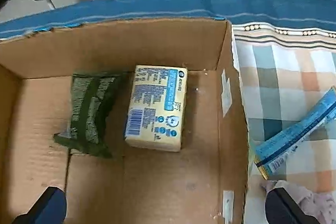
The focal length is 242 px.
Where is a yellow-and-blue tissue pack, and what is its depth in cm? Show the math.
Position in the image: (156, 107)
Endpoints: (152, 149), (159, 66)
Size in pixels = sqrt((159 - 152)**2 + (149 - 66)**2) = 83 px
Actual size ~ 9.4 cm
Distance from the camera = focal length * actual size / size in pixels = 242 * 9.4 / 83 = 27.4 cm
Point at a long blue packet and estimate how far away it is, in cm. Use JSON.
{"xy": [299, 130], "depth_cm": 27.2}
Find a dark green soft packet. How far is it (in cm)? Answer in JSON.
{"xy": [92, 112], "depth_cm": 26.8}
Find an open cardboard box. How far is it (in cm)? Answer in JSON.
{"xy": [235, 129], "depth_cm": 21.6}
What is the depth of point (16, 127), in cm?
32.1
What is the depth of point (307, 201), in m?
0.248
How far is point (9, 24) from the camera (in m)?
0.389
